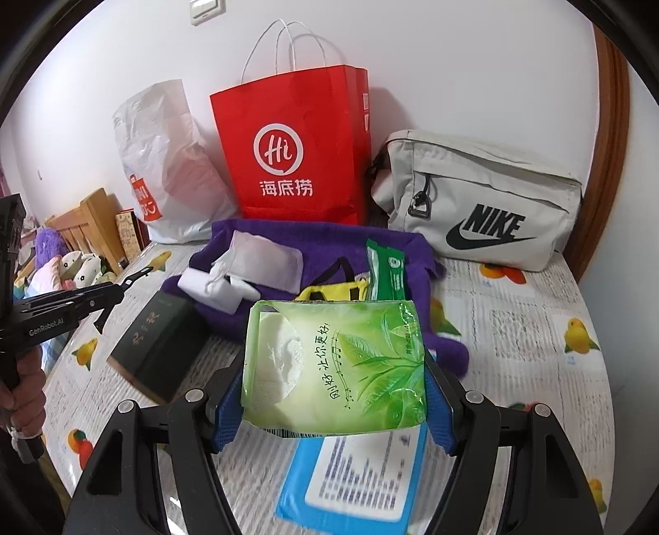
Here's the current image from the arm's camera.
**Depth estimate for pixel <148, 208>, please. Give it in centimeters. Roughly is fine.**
38 centimeters

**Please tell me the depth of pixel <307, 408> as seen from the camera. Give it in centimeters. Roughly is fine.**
8 centimeters

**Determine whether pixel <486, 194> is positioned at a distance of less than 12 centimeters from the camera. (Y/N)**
N

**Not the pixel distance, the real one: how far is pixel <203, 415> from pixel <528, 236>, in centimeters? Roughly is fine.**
41 centimeters

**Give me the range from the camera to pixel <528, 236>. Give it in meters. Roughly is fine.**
0.29 meters

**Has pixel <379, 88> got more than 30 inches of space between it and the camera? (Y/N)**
N

